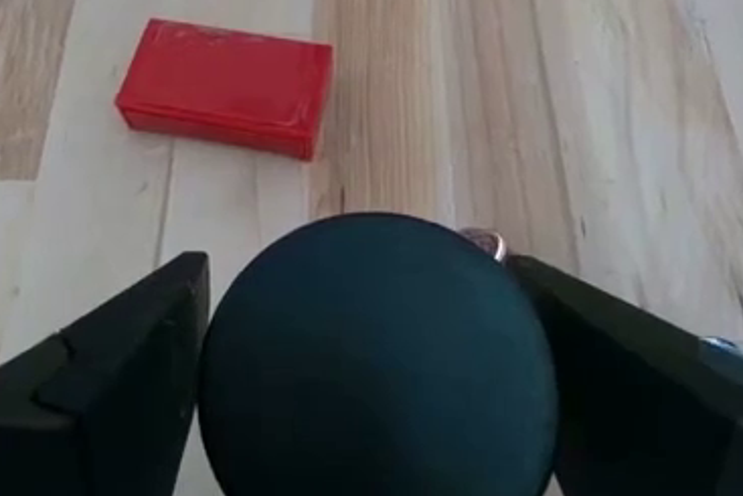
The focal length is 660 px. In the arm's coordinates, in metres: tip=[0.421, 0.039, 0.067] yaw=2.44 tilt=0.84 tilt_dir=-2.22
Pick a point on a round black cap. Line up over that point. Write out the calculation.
Round black cap: at (377, 367)
Spot straight below the gripper: (358, 280)
Gap right in the image ≈ 0.001 m
Gap up in the image ≈ -0.018 m
Image right, in the arm's axes = (cos(yaw), sin(yaw)) = (cos(2.44), sin(2.44)) = (-0.764, 0.645)
Image up, in the arm's axes = (-sin(yaw), cos(yaw)) = (-0.645, -0.764)
Move = gap right · image right + gap up · image up = 0.001 · (-0.764, 0.645) + (-0.018) · (-0.645, -0.764) = (0.011, 0.014) m
New position = tip + move = (0.421, 0.039) + (0.011, 0.014) = (0.432, 0.053) m
Distance to move = √(0.011² + 0.014²) = 0.018 m
Lined up to begin with (within 0.02 m)? 0.018 < 0.02, so yes
